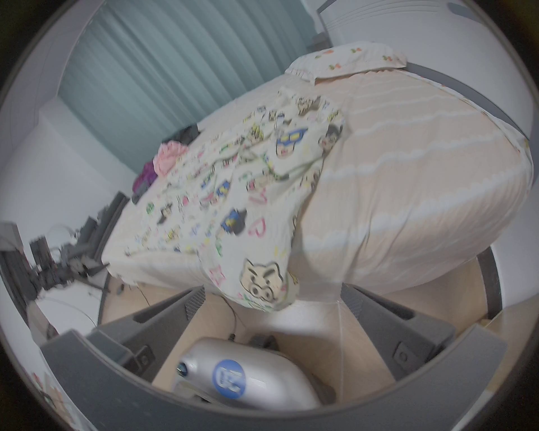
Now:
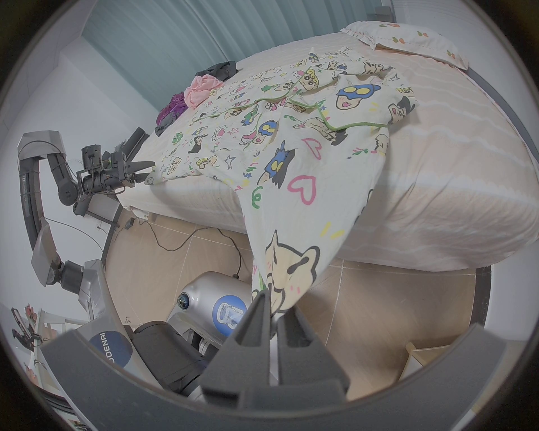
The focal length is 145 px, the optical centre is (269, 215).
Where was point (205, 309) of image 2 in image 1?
[205, 376]
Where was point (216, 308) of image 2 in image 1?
[215, 373]
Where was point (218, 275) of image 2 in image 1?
[212, 340]
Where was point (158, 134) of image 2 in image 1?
[135, 202]
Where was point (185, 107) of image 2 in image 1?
[156, 174]
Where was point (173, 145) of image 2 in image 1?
[147, 215]
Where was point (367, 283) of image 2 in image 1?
hidden
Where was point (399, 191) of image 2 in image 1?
[352, 242]
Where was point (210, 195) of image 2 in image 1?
[183, 270]
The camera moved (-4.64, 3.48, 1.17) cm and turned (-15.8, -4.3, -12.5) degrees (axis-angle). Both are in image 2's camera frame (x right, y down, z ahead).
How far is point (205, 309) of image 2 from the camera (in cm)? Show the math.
In image 1: (205, 376)
Lens distortion: too large to triangulate
Estimated depth ≈ 30.9 cm
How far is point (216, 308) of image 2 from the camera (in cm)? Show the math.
In image 1: (215, 373)
Lens distortion: too large to triangulate
Estimated depth ≈ 30.4 cm
